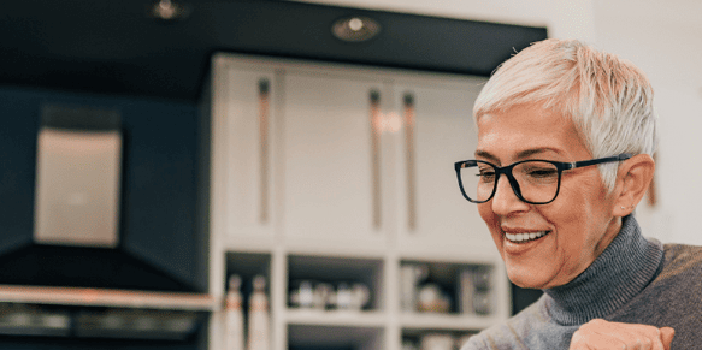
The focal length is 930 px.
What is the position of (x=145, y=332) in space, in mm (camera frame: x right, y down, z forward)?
(-700, 537, 3162)

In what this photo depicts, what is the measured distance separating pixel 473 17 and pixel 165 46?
1007 mm

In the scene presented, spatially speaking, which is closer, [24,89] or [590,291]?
[590,291]

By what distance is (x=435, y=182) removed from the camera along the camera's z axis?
3214 millimetres

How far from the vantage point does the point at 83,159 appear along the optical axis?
325cm

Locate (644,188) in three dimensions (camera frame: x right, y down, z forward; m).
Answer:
(0.42, 0.02, 1.33)

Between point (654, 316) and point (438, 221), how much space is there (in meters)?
1.88

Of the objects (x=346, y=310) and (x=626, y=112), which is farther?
(x=346, y=310)

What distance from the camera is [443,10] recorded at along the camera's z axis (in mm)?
2953

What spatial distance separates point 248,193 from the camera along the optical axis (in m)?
3.03

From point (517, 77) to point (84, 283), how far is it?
1947mm

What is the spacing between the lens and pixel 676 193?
3.25 metres

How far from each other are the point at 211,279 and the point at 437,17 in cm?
109

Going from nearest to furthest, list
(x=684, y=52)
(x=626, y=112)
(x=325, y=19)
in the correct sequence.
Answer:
(x=626, y=112)
(x=325, y=19)
(x=684, y=52)

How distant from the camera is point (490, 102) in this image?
1.29 meters

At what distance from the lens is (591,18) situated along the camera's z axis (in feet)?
10.1

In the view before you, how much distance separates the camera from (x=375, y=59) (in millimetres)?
3251

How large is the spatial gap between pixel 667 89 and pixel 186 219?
1822 millimetres

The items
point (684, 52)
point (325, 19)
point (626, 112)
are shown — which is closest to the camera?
point (626, 112)

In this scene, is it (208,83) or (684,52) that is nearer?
(208,83)

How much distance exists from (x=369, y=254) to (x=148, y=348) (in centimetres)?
86

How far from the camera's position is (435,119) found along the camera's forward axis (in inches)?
129

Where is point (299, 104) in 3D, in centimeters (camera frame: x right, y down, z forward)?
(-17, -24, 317)
